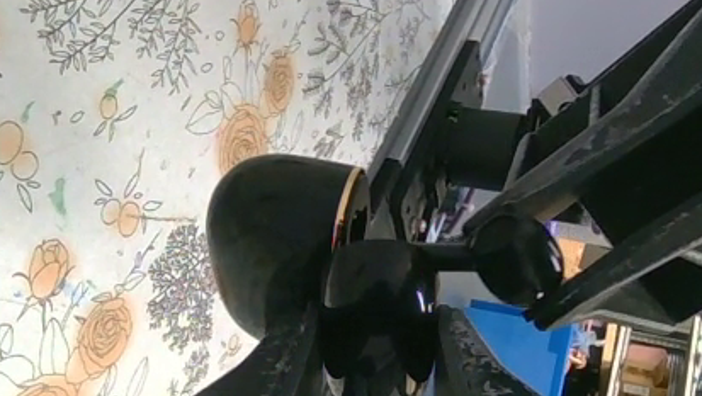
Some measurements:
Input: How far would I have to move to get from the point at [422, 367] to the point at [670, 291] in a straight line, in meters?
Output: Around 0.082 meters, point to point.
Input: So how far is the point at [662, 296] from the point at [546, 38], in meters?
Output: Estimated: 0.726 meters.
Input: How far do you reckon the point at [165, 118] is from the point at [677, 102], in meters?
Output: Roughly 0.192 meters in a straight line.
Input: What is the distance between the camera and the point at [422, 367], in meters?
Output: It's 0.130 meters away.
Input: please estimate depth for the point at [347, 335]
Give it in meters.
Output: Roughly 0.126 meters.
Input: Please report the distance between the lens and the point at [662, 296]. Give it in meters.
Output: About 0.178 meters from the camera.
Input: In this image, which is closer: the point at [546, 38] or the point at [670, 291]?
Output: The closer one is the point at [670, 291].
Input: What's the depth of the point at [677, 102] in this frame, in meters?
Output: About 0.147 meters from the camera.
